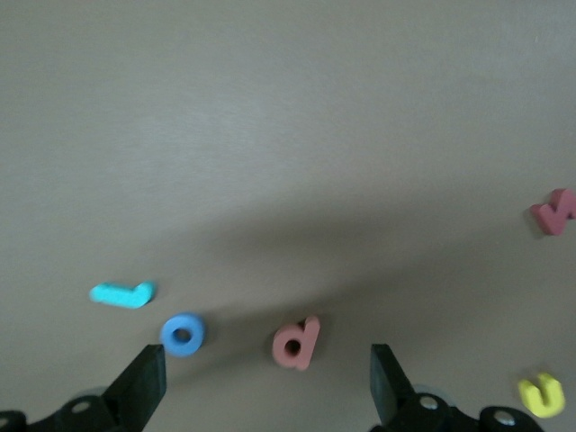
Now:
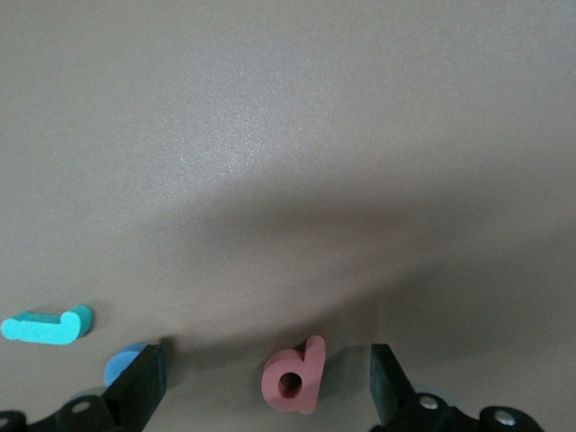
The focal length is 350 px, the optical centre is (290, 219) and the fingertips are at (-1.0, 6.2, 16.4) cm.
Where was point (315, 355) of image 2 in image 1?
[312, 328]
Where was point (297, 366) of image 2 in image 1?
[298, 335]
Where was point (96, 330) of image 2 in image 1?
[159, 299]
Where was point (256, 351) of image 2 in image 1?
[270, 323]
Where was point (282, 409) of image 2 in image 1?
[285, 366]
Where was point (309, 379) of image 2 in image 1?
[306, 345]
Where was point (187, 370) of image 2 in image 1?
[219, 333]
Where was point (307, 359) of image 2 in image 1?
[306, 331]
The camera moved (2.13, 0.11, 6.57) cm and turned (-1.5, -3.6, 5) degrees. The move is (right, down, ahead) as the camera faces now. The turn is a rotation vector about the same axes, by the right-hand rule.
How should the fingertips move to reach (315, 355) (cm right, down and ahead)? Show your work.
Match in image 1: (312, 328)
Lens distortion: small
With the camera's turn undone = (312, 328) rotated by (1.5, 3.6, -5) degrees = (343, 315)
Disparity in y = 315 − 355 = -40 px
Pixels from centre = 315 − 219 = 96 px
Depth = (focal length × move down − pixels from centre × move ahead) ÷ disparity = (350 × 0.11 − 96 × 6.57) ÷ (-40) = (38.5 − 630.72) ÷ (-40) = -592.22 ÷ (-40) = 14.8 cm
Right of the camera = (x − centre x) × depth ÷ focal length = (315 − 290) × 14.8 ÷ 350 = 1.1 cm
Down from the camera = (y − centre y) × depth ÷ focal length = (355 − 219) × 14.8 ÷ 350 = 5.8 cm
Offset = (right, down, depth) − fingertips = (1.1, 5.8, 14.8) − (-1.0, 6.2, 16.4) = (2.1, -0.4, -1.6) cm
Between the fingers? maybe
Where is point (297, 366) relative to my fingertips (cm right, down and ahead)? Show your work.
Match in image 1: (298, 335)
Lens distortion: small
With the camera's turn undone = (298, 335) rotated by (1.5, 3.6, -5) degrees = (330, 323)
Disparity in y = 323 − 366 = -43 px
Pixels from centre = 323 − 219 = 104 px
Depth = (focal length × move down − pixels from centre × move ahead) ÷ disparity = (350 × 0.11 − 104 × 6.57) ÷ (-43) = (38.5 − 683.28) ÷ (-43) = -644.78 ÷ (-43) = 15.0 cm
Right of the camera = (x − centre x) × depth ÷ focal length = (297 − 290) × 15.0 ÷ 350 = 0.3 cm
Down from the camera = (y − centre y) × depth ÷ focal length = (366 − 219) × 15.0 ÷ 350 = 6.3 cm
Offset = (right, down, depth) − fingertips = (0.3, 6.3, 15.0) − (-1.0, 6.2, 16.4) = (1.3, 0.1, -1.4) cm
Between the fingers? yes
